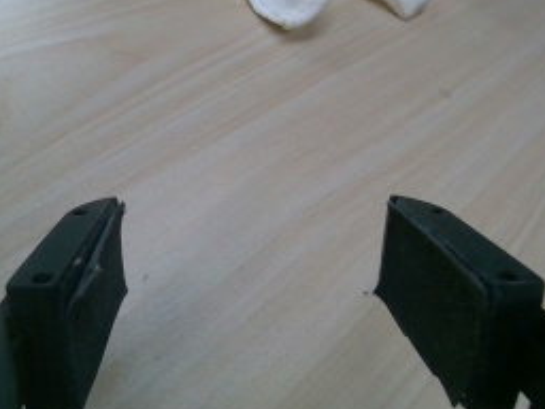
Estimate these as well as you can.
Prompt: the depth at the surface at (201, 258)? Answer in a sentence.
Response: It's 0.153 meters away.

Prompt: please estimate depth for the surface at (420, 171)
Tell me briefly.
Response: Roughly 0.207 meters.

Prompt: distance from camera to the surface at (314, 231)? Tell me briefly.
Response: Roughly 0.173 meters.

Prompt: Work out how far the surface at (126, 30) is from the camera's viewpoint. Answer in a sentence.
Response: It's about 0.194 meters away.

Prompt: In this image, is the surface at (265, 297) over 0.06 meters away from the camera? True or false?
Response: true

Prompt: Tell me which of the surface at (420, 52) and the surface at (143, 220) is more distant from the lens. Answer in a sentence.
Response: The surface at (420, 52) is further away.

Prompt: Measure how far the surface at (143, 220) and the surface at (420, 171) are from each other. Answer in a sentence.
Response: I'd say 0.121 meters.

